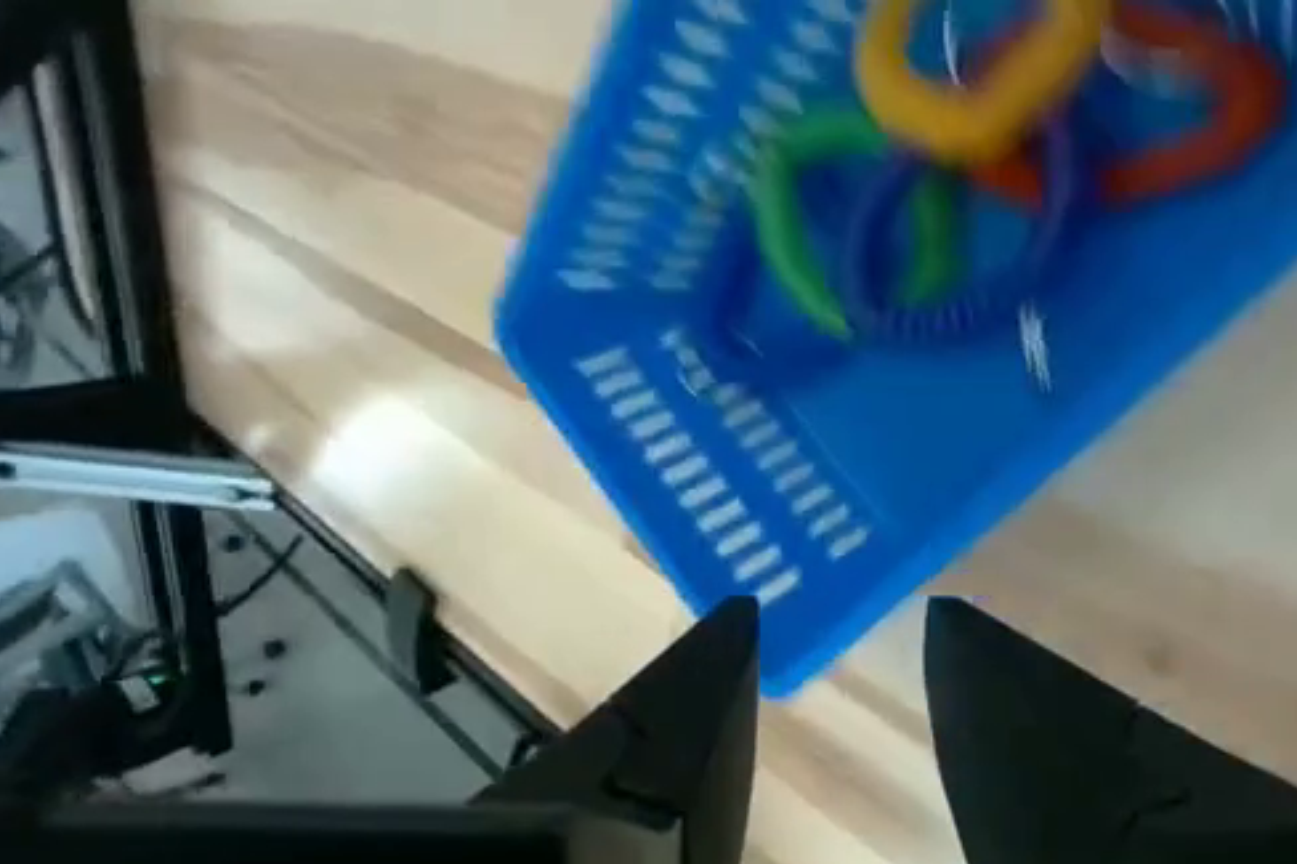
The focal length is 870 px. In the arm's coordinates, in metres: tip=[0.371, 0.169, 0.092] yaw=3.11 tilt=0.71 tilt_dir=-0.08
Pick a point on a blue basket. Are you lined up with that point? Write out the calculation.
Blue basket: pixel (803, 493)
Where the gripper would land if lowered vertically: (1124, 458)
Offset right in the image ≈ -0.070 m
Offset up in the image ≈ -0.019 m
Image right, in the arm's axes = (cos(yaw), sin(yaw)) = (cos(3.11), sin(3.11)) = (-1.000, 0.032)
Image up, in the arm's axes = (-sin(yaw), cos(yaw)) = (-0.032, -1.000)
Move = offset right × image right + offset up × image up = -0.070 × (-1.000, 0.032) + (-0.019) × (-0.032, -1.000) = (0.071, 0.017) m
Goal = tip + move = (0.371, 0.169) + (0.071, 0.017) = (0.442, 0.186) m
Distance to move = √(0.071² + 0.017²) = 0.073 m
Lined up (within 0.02 m)? 0.073 ≥ 0.02, so no
